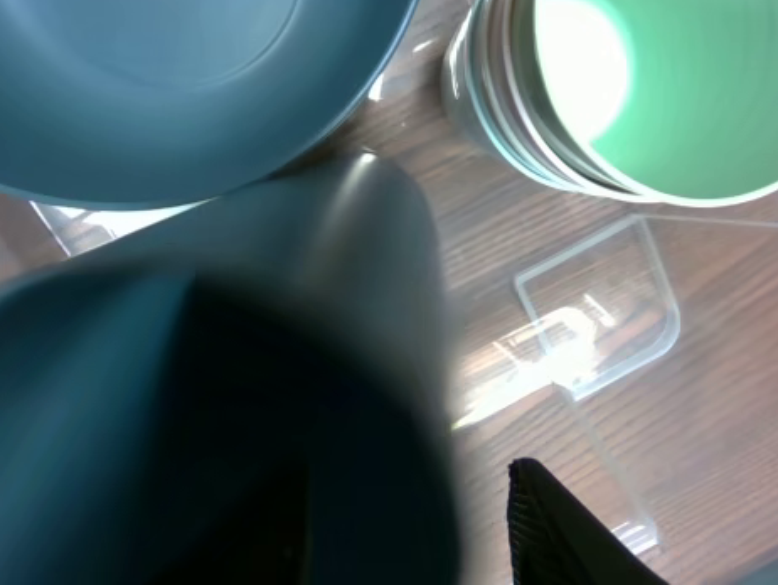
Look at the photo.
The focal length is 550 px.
Identify whether the container @ [704, 348] is left or right of the gripper in the image.
Right.

You're looking through the wrist camera. How would you move to aim straight at the mint cup?
8.1 cm right / 5.9 cm up.

I want to know how far the mint cup is from the camera.
Approximately 14.6 cm.

